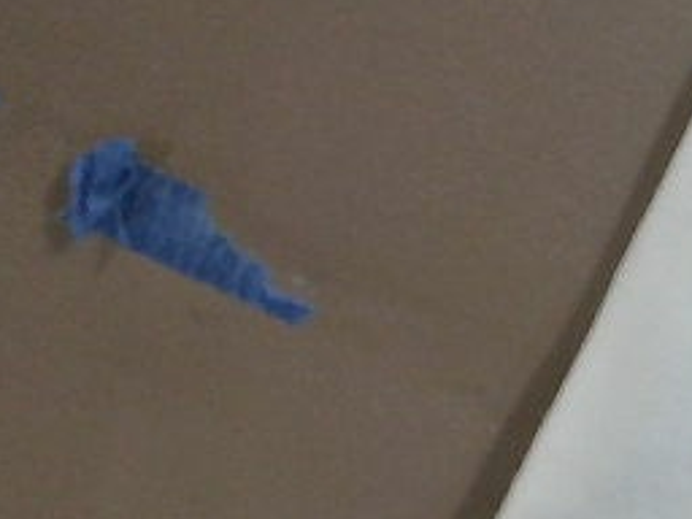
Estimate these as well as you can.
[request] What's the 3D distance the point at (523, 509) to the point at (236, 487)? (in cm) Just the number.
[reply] 3.5
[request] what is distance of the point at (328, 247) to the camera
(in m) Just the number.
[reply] 0.155
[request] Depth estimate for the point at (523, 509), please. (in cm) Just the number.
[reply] 15.9
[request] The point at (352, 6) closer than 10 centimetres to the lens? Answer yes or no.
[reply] No.
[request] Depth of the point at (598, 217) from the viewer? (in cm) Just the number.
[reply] 15.4
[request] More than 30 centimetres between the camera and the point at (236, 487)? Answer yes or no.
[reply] No.
